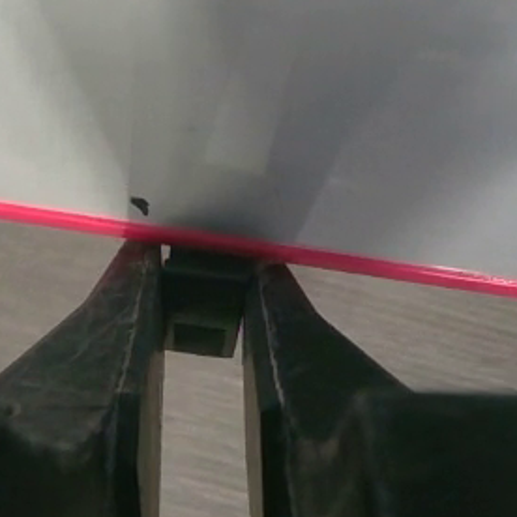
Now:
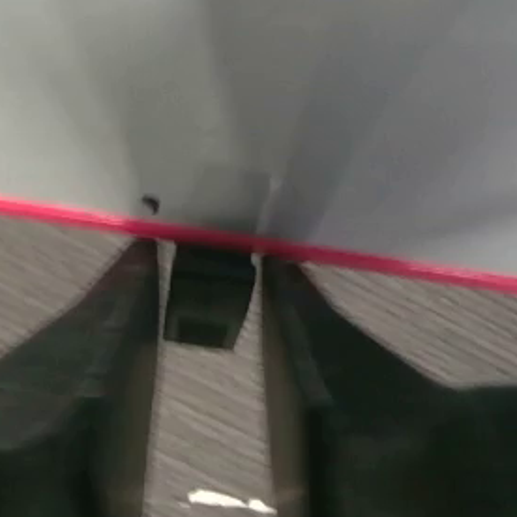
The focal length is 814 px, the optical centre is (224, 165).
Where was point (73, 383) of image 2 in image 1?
on the gripper
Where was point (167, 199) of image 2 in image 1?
moved
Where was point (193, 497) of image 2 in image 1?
out of view
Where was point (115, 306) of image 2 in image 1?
on the gripper
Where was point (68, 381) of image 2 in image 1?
on the gripper
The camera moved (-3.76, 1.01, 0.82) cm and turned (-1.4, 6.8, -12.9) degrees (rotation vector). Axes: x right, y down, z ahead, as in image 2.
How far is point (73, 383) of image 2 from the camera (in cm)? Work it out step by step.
Same point in image 1: it moves with the camera, so can't triangulate
Estimated depth: about 8.4 cm
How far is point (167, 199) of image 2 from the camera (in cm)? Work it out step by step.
Same point in image 1: it moved, so can't triangulate
Estimated depth: about 15.6 cm
